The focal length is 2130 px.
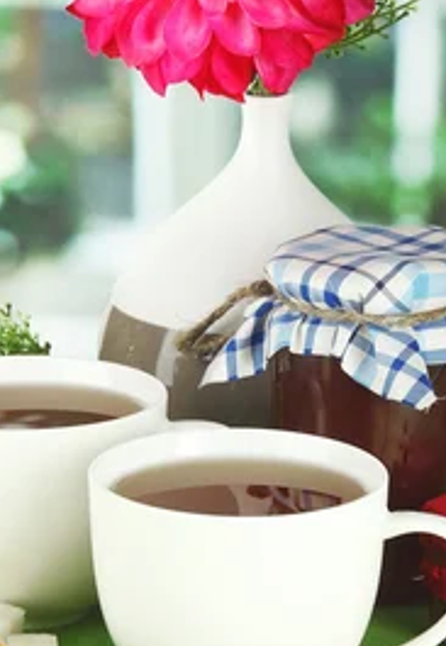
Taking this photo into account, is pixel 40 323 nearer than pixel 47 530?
No

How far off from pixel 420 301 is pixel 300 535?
0.60ft

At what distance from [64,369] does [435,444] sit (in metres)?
0.19

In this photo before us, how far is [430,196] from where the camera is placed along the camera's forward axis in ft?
12.1

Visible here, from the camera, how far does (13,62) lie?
3.55 metres

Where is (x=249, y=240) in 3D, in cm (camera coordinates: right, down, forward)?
(1, -4, 116)

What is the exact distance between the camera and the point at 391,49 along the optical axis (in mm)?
3557

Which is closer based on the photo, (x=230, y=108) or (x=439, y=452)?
(x=439, y=452)

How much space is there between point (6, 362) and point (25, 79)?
99.4 inches

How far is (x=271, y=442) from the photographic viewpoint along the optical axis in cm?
98

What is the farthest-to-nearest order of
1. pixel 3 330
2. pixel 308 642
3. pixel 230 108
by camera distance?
pixel 230 108 > pixel 3 330 > pixel 308 642

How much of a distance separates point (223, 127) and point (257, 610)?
2.61 m

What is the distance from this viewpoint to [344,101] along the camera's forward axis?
11.8 ft

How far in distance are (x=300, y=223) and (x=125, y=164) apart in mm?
2417

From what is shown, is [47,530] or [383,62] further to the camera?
[383,62]

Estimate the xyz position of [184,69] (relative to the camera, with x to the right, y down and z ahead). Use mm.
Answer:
(-20, -130, 1101)

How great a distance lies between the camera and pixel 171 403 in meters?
1.16

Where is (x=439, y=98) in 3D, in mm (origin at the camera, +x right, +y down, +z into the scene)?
(363, -375, 3601)

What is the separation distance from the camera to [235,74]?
3.66ft

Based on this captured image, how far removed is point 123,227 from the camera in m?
3.62

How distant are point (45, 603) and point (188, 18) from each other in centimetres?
31

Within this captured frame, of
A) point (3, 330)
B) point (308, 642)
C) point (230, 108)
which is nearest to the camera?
point (308, 642)

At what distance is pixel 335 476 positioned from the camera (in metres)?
0.96
